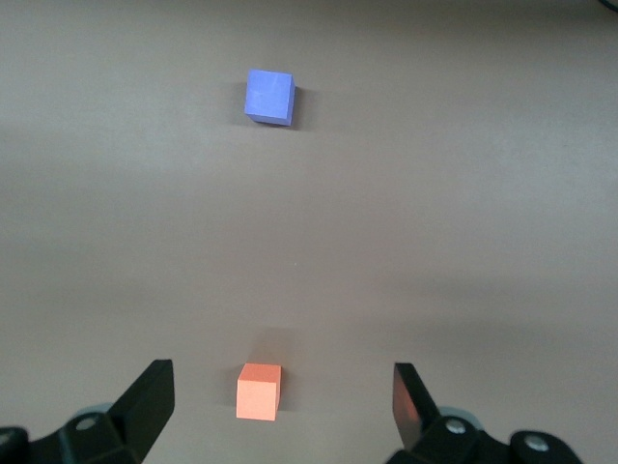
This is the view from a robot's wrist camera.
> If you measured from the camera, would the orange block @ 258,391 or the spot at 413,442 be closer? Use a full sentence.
Between the orange block @ 258,391 and the spot at 413,442, the one closer to the camera is the spot at 413,442.
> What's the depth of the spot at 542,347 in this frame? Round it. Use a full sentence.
The spot at 542,347 is at a depth of 23 inches.
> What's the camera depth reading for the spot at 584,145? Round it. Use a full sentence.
From where the picture was taken, the spot at 584,145 is about 22 inches away.
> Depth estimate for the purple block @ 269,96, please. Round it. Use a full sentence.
In camera coordinates, the purple block @ 269,96 has a depth of 20 inches.
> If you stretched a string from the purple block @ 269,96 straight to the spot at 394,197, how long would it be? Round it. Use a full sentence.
The real-world distance between the purple block @ 269,96 and the spot at 394,197 is approximately 9 inches.
